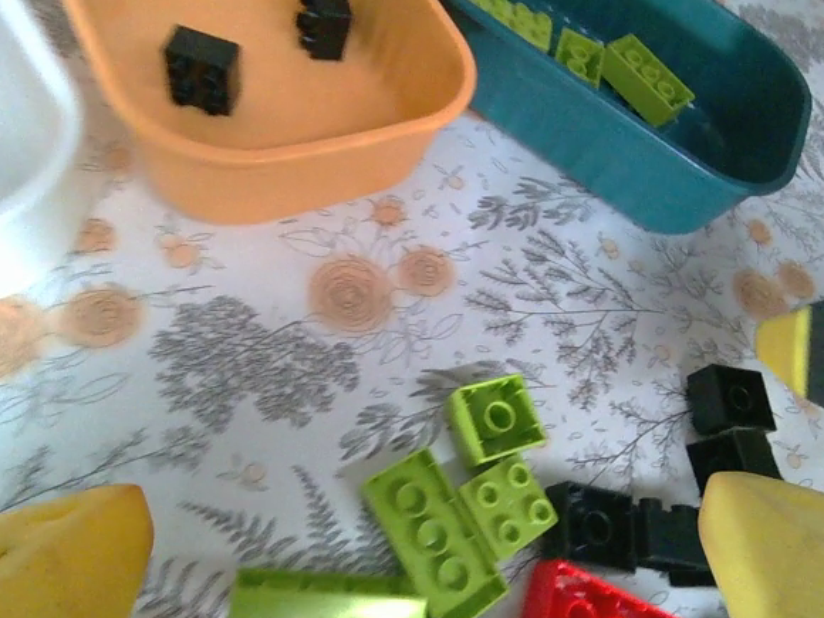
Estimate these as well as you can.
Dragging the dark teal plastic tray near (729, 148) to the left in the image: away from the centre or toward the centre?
Toward the centre

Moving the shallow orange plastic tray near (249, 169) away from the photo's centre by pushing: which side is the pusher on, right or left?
Right

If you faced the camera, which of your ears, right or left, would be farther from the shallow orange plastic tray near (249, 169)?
Left

